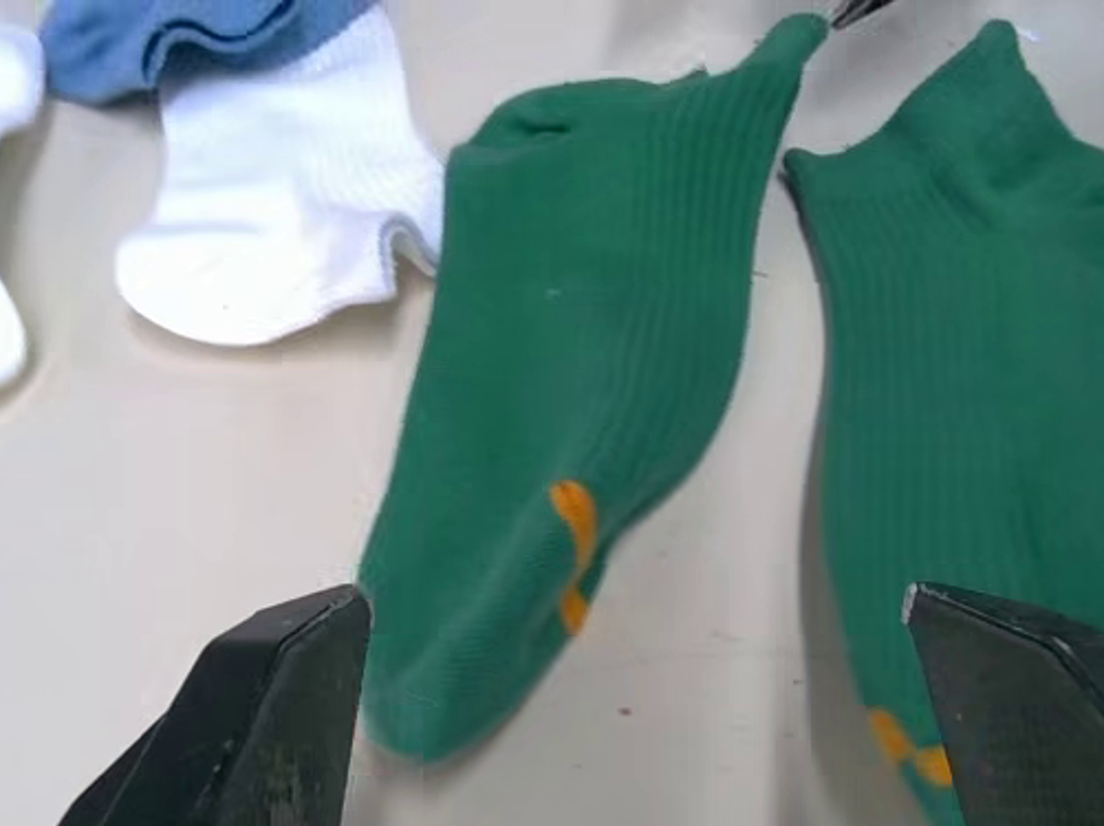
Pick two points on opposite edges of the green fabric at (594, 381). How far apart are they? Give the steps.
Real size ≈ 7.0 cm
Edge pixels: (428, 338), (722, 415)
Apparent size = √((722 - 428)² + (415 - 338)²) = 304 px
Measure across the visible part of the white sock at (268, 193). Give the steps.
Real size ≈ 9.1 cm
Edge pixels: (121, 247), (419, 139)
Apparent size = √((419 - 121)² + (247 - 139)²) = 317 px
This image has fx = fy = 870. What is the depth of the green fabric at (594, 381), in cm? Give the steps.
Distance = focal length · real size / apparent size = 870 · 7.0 / 304 = 20.0 cm
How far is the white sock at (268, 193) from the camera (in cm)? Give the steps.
Distance = focal length · real size / apparent size = 870 · 9.1 / 317 = 25.0 cm
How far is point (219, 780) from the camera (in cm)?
6.2
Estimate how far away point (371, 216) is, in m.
0.226
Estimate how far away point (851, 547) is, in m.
0.160
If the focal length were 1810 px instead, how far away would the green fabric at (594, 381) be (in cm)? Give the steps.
Distance = focal length · real size / apparent size = 1810 · 7.0 / 304 = 41.7 cm
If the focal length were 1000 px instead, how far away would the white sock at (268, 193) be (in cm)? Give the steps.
Distance = focal length · real size / apparent size = 1000 · 9.1 / 317 = 28.7 cm
